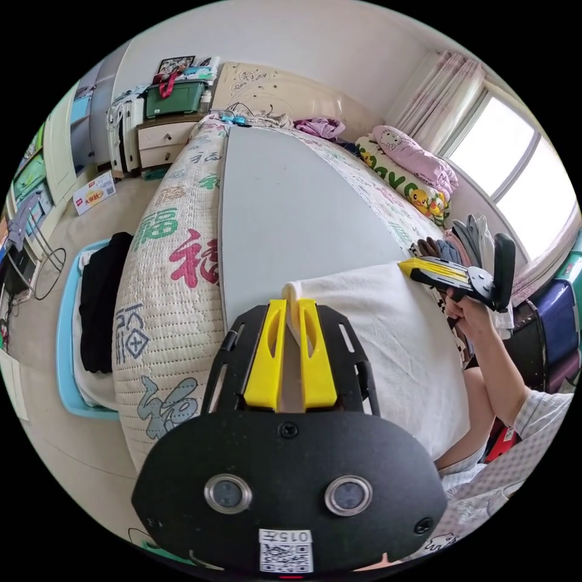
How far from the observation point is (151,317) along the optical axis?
154 mm

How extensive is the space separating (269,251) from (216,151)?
553 millimetres

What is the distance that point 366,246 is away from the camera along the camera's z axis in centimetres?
33.1

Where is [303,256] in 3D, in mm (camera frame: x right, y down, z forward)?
(15, -61, 257)

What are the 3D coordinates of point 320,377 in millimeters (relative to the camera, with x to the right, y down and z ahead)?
(12, 35, 69)

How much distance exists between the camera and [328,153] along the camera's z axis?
34.08 inches

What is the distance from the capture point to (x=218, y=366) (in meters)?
0.072

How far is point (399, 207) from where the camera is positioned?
698mm

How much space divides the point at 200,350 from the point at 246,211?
0.240 meters

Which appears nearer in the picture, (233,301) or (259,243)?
(233,301)

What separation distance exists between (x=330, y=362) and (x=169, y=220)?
324 mm

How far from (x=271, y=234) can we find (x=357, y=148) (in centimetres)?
169.5

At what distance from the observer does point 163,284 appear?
0.176 m

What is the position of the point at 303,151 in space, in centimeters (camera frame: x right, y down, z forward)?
(4.7, -71.5, 65.7)

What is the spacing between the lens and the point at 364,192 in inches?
23.06

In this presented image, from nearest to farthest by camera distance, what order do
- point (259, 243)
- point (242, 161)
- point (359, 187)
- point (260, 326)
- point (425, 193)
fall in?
1. point (260, 326)
2. point (259, 243)
3. point (242, 161)
4. point (359, 187)
5. point (425, 193)

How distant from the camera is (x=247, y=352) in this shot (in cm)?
7.9

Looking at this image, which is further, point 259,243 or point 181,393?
point 259,243

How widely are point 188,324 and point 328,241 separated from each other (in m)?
0.259

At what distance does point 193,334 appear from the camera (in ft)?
0.533

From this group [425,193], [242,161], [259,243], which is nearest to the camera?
[259,243]

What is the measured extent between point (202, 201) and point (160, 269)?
0.180m
